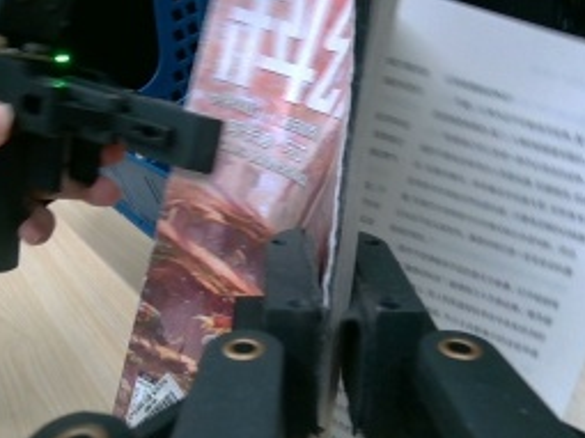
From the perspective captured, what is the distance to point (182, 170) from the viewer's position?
0.703 feet

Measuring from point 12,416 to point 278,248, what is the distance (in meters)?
0.313

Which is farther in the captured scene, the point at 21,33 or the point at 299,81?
the point at 21,33

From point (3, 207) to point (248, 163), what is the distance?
0.129 metres

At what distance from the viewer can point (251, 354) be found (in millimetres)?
69

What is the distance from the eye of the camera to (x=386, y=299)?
0.079m

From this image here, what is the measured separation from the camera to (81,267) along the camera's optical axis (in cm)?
44.3

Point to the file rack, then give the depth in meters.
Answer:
[186,19], 0.517 meters

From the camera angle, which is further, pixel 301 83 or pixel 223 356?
pixel 301 83

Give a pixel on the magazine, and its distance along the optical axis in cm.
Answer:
(251, 157), 20.7 cm

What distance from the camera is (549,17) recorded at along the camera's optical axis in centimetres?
159.0

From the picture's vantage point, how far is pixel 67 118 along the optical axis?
20.1cm

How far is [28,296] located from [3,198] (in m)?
0.224

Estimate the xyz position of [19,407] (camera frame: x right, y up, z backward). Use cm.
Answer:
(-18.7, -12.9, -32.9)

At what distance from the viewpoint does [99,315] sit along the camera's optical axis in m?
0.384

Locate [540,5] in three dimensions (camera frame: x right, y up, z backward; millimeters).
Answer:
(771, 664, -1591)

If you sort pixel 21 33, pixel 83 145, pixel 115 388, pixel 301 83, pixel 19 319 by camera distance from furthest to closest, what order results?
pixel 19 319, pixel 115 388, pixel 83 145, pixel 21 33, pixel 301 83

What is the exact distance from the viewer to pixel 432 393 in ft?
0.212
